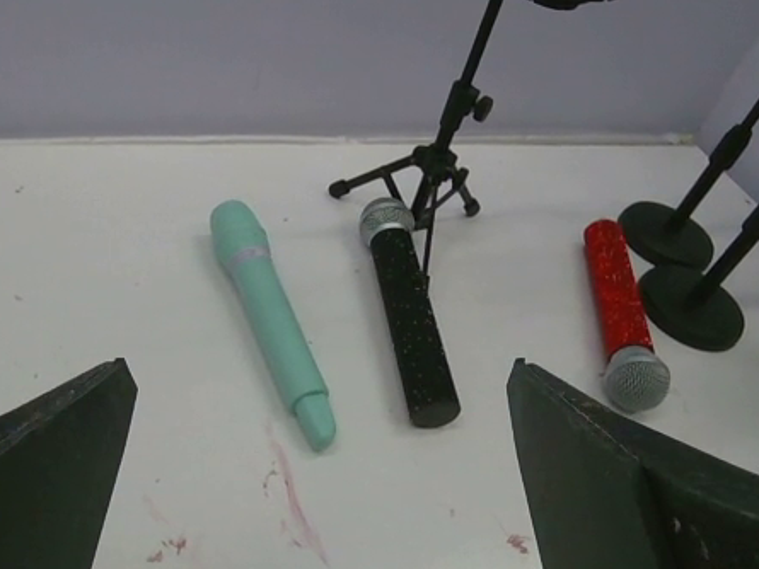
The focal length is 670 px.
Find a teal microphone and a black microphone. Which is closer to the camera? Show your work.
Teal microphone: at (243, 247), depth ≈ 54.9 cm
Black microphone: at (386, 217), depth ≈ 60.7 cm
Comparison: 54.9 < 60.7
Answer: teal microphone
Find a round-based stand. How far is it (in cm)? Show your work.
Position in the image: (712, 324)
Endpoints: (645, 276), (737, 340)
Apparent size = √((737 − 645)² + (340 − 276)²) = 112 px
Physical size ≈ 10.5 cm
Distance = focal length × physical size / apparent size = 670 × 10.5 / 112 = 62.8 cm
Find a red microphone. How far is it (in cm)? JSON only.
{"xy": [637, 375], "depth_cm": 54.0}
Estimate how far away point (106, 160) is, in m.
0.647
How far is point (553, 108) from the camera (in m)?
0.858
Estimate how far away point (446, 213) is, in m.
0.707
